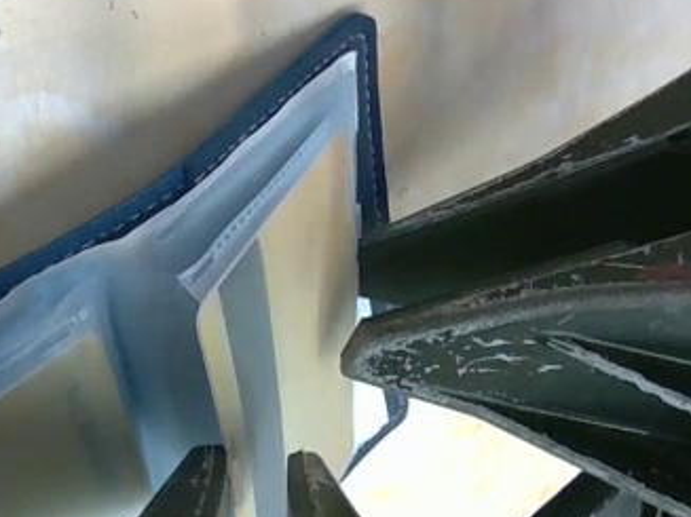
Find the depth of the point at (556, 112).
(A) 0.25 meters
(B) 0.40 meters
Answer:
(A)
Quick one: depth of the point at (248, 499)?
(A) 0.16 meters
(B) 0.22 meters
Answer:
(A)
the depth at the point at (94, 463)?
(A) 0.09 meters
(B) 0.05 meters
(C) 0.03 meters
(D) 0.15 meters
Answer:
(D)
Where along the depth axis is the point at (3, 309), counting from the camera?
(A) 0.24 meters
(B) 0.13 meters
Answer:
(B)
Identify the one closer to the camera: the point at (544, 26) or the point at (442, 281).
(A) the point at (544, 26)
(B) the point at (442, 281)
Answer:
(B)
